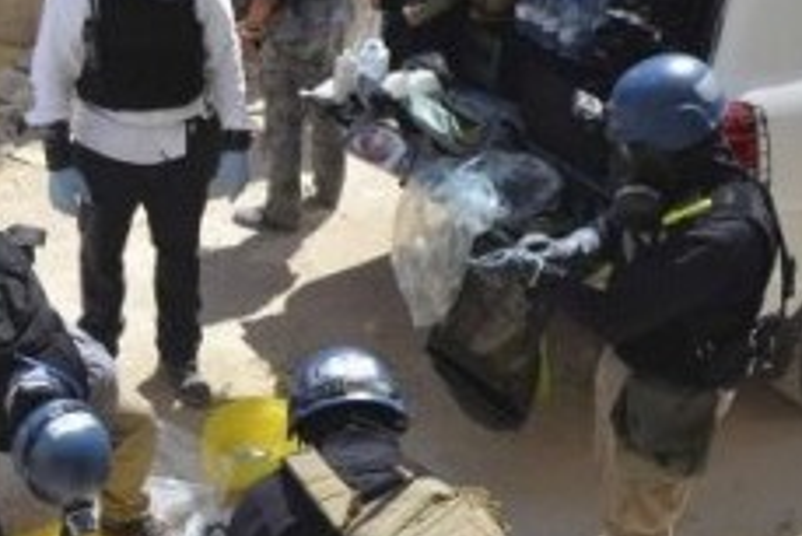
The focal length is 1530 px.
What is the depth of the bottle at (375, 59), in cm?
546.5
